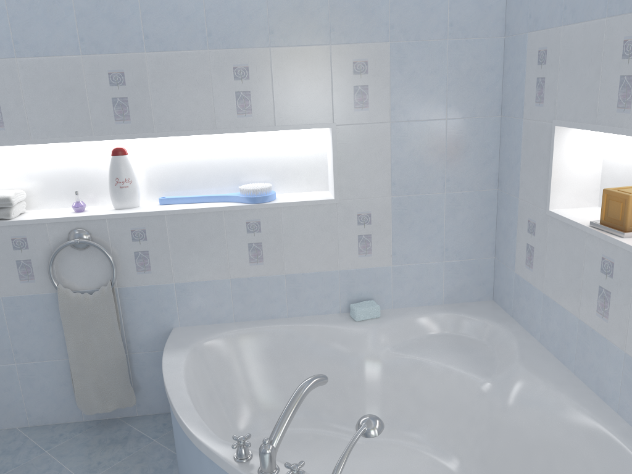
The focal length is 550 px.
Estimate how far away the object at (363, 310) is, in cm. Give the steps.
Edge pixels: (349, 313), (380, 307)
Real size ≈ 14.5 cm
Apparent size = √((380 - 349)² + (313 - 307)²) = 32 px
Depth = focal length × real size / apparent size = 550 × 14.5 / 32 = 249.2 cm
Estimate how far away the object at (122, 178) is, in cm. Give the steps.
Edge pixels: (119, 147), (126, 208)
Real size ≈ 27.6 cm
Apparent size = √((126 - 119)² + (208 - 147)²) = 61 px
Depth = focal length × real size / apparent size = 550 × 27.6 / 61 = 248.9 cm
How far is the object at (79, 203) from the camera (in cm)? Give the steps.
Edge pixels: (75, 191), (85, 208)
Real size ≈ 8.9 cm
Apparent size = √((85 - 75)² + (208 - 191)²) = 20 px
Depth = focal length × real size / apparent size = 550 × 8.9 / 20 = 244.8 cm
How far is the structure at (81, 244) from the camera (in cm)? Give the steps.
Edge pixels: (47, 267), (115, 267)
Real size ≈ 29.9 cm
Apparent size = 115 - 47 = 68 px
Depth = focal length × real size / apparent size = 550 × 29.9 / 68 = 241.8 cm
